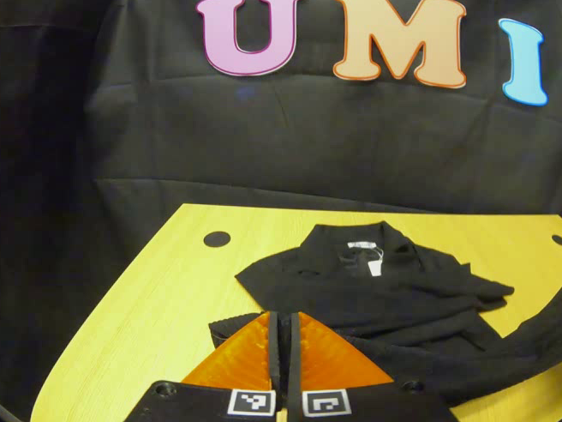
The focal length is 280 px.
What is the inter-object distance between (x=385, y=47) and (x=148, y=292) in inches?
29.05

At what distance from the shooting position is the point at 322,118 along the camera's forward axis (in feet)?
2.08

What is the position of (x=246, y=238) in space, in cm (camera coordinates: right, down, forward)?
(-6.3, 5.8, 48.6)

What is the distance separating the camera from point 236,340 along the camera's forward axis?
110 mm

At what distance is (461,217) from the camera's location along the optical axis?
0.54 m

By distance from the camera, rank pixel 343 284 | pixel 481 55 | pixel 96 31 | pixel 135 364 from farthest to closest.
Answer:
1. pixel 96 31
2. pixel 481 55
3. pixel 343 284
4. pixel 135 364

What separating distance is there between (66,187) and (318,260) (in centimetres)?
72.1

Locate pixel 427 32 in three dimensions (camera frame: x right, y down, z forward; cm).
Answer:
(35.1, -48.5, 44.3)

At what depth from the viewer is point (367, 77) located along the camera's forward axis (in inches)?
21.64

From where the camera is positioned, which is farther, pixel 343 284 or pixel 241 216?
pixel 241 216

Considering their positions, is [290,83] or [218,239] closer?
[218,239]

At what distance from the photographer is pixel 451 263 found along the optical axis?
0.38 metres

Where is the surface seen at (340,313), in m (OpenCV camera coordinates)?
(0.072, 0.145, 0.309)

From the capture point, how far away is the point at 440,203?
664 millimetres

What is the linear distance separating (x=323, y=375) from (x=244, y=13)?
2.591 ft

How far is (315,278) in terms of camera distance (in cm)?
37.7

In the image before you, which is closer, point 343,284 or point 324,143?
point 343,284

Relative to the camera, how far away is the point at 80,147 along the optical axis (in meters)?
0.66

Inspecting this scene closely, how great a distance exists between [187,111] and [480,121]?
0.79 meters

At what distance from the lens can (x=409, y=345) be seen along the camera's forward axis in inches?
9.78

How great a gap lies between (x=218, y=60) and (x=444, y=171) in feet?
2.25

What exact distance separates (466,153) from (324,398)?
2.402 feet

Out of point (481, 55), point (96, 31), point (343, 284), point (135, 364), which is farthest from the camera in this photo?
point (96, 31)
